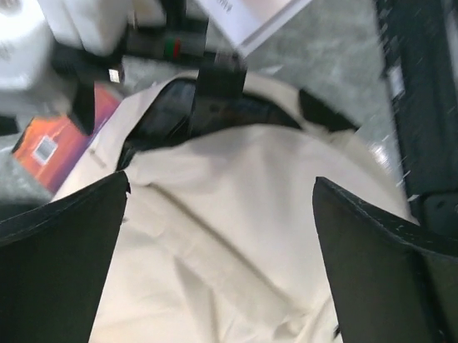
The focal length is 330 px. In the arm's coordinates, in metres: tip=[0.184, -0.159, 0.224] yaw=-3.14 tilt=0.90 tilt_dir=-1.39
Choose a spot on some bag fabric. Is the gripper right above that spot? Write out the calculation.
Bag fabric: at (217, 261)
Spot straight below the gripper: (267, 164)
Error right in the picture ≈ -0.047 m
Error up in the picture ≈ -0.098 m
Picture right, in the arm's axes = (cos(yaw), sin(yaw)) = (cos(-3.14), sin(-3.14)) = (-1.000, -0.002)
Picture up, in the arm's axes = (-sin(yaw), cos(yaw)) = (0.002, -1.000)
Move = error right × picture right + error up × picture up = -0.047 × (-1.000, -0.002) + (-0.098) × (0.002, -1.000) = (0.047, 0.098) m
New position = tip + move = (0.184, -0.159) + (0.047, 0.098) = (0.231, -0.061) m
Length of the move = √(0.047² + 0.098²) = 0.109 m
Lined up (within 0.02 m)? 0.109 ≥ 0.02, so no
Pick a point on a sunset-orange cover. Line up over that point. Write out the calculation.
Sunset-orange cover: at (72, 143)
Spot straight below the gripper: (267, 164)
Error right in the picture ≈ -0.231 m
Error up in the picture ≈ 0.017 m
Picture right, in the arm's axes = (cos(yaw), sin(yaw)) = (cos(-3.14), sin(-3.14)) = (-1.000, -0.002)
Picture up, in the arm's axes = (-sin(yaw), cos(yaw)) = (0.002, -1.000)
Move = error right × picture right + error up × picture up = -0.231 × (-1.000, -0.002) + 0.017 × (0.002, -1.000) = (0.231, -0.017) m
New position = tip + move = (0.184, -0.159) + (0.231, -0.017) = (0.415, -0.176) m
Length of the move = √(0.231² + (-0.017)²) = 0.232 m
Already lined up (within 0.02 m)? 0.232 ≥ 0.02, so no
